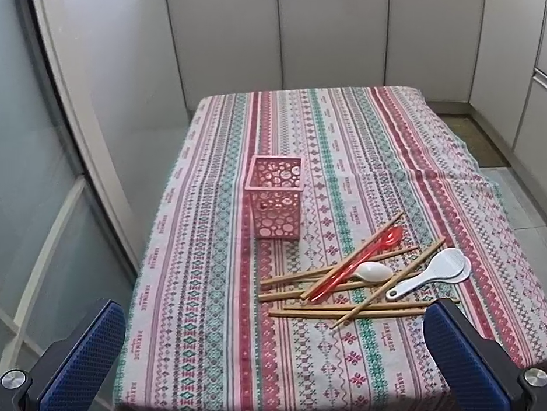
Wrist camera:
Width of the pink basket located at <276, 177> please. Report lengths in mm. 68 millimeters
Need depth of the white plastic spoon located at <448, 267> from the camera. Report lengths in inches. 18.4 inches
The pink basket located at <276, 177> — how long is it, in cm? 12.2 centimeters
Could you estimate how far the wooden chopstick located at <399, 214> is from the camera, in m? 0.559 meters
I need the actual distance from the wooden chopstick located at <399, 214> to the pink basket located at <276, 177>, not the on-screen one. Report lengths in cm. 20.8 centimeters
